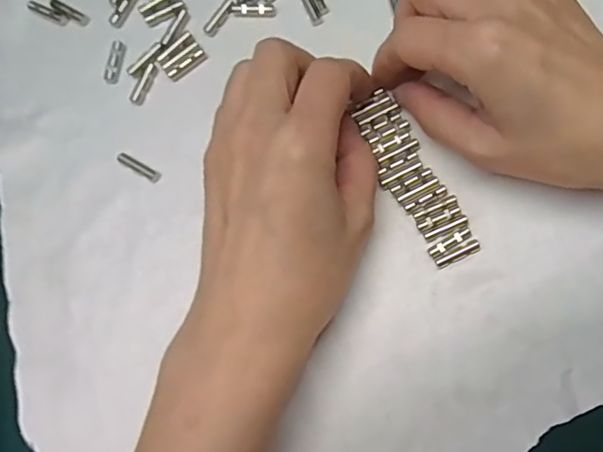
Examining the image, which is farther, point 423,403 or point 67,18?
point 67,18

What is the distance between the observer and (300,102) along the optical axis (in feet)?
0.639

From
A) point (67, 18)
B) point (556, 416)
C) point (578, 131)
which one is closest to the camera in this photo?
point (578, 131)

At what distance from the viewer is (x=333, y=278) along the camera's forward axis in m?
0.199

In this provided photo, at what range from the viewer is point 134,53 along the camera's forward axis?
0.903ft

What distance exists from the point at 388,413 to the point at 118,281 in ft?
0.422

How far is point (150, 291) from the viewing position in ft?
0.828

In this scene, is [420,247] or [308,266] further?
[420,247]

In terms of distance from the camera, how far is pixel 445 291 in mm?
221

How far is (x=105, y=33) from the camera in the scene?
28.3cm

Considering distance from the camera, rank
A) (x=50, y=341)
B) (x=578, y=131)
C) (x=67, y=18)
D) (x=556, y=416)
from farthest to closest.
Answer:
(x=67, y=18)
(x=50, y=341)
(x=556, y=416)
(x=578, y=131)

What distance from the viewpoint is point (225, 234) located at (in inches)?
7.91

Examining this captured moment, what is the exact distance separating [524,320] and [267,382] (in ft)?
0.343

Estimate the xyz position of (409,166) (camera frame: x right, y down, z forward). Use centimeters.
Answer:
(4.8, -2.6, 23.2)

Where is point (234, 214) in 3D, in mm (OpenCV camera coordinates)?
(-22, -4, 198)

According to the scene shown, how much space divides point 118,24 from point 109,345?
0.497 ft

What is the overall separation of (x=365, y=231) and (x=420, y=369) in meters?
0.062

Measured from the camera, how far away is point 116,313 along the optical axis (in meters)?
0.252

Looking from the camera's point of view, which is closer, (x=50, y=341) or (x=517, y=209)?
(x=517, y=209)

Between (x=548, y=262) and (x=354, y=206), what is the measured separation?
0.281 ft

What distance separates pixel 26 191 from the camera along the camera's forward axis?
0.903ft

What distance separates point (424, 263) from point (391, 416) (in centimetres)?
6.3

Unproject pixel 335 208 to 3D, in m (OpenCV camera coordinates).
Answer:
(0.013, -0.007, 0.198)
